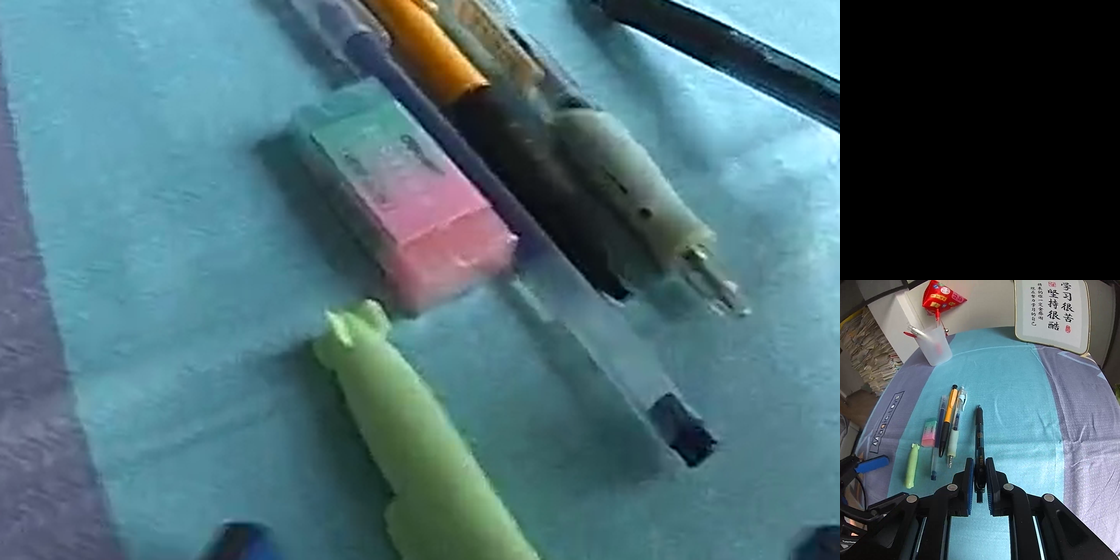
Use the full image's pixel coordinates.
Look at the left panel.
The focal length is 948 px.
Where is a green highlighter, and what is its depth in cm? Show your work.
Position in the image: (443, 501)
Opposite edges: (387, 537), (486, 473)
Size in the image = sqrt((486 - 387)^2 + (537 - 473)^2) = 118 px
Actual size: about 1.8 cm
Depth = focal length * actual size / size in the image = 948 * 1.8 / 118 = 14.5 cm
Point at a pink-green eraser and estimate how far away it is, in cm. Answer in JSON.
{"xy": [401, 199], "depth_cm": 16.3}
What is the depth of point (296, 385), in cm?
15.2
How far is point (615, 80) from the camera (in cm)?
20.6
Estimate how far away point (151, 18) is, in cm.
19.2
